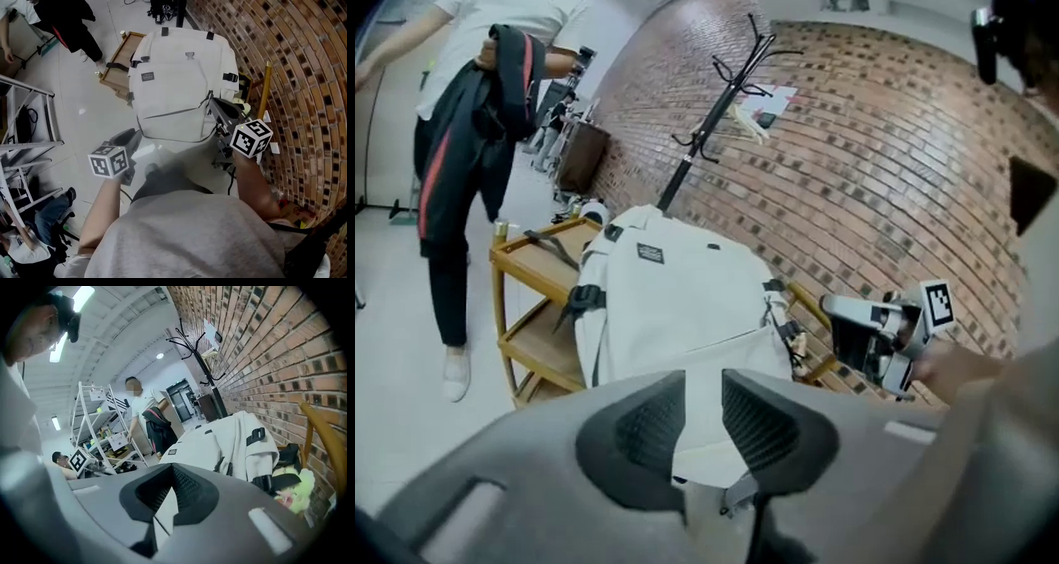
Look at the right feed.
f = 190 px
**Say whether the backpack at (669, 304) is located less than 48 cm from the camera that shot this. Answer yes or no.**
Yes

